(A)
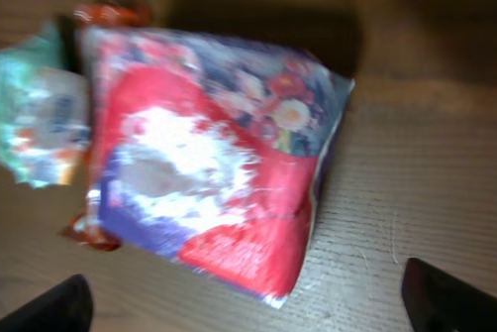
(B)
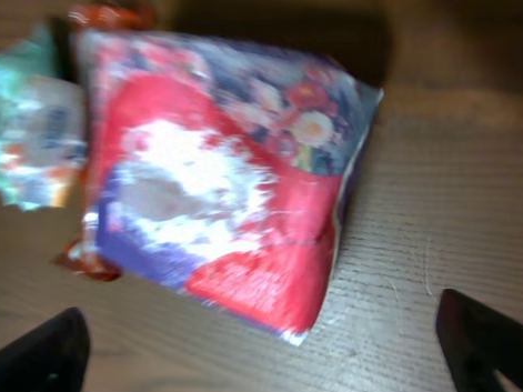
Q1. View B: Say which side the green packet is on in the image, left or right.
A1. left

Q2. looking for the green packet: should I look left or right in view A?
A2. left

